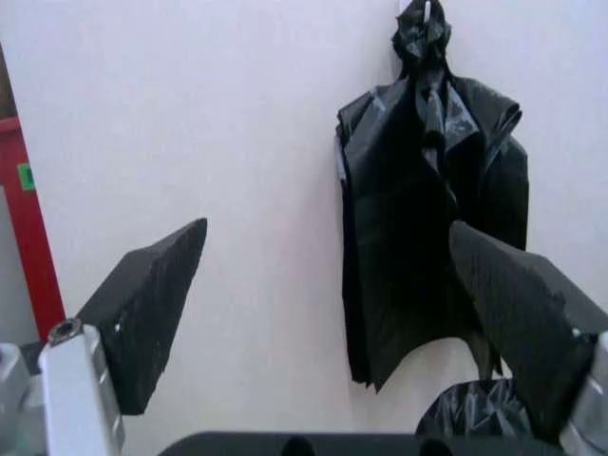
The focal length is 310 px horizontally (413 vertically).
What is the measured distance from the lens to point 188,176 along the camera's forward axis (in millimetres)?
487

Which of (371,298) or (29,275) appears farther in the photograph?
(29,275)

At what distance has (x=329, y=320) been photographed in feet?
1.780

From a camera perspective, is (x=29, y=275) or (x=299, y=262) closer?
(x=299, y=262)

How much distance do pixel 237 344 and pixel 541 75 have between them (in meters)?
0.603

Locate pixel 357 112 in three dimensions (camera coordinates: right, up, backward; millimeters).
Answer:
(76, 122, -425)

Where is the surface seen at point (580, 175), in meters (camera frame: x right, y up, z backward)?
(0.475, 0.070, -0.521)

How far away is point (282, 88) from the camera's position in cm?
47.3

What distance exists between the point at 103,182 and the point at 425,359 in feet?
1.988

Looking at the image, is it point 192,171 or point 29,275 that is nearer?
point 192,171

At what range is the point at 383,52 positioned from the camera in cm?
47.1

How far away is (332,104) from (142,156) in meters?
0.306

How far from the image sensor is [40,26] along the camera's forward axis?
44.1 cm

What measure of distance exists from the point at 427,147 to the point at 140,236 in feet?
1.470

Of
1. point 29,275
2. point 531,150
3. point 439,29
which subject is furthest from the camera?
point 29,275

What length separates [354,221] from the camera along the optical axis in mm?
434

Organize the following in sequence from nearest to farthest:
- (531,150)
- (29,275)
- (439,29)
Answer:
(439,29) → (531,150) → (29,275)

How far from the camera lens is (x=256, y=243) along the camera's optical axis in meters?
0.511

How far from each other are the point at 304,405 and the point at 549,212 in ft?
1.654

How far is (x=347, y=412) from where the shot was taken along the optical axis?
1.919ft

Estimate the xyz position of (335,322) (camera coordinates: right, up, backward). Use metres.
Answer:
(0.058, -0.123, -0.545)

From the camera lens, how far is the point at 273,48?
1.516ft

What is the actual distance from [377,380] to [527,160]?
1.221 feet
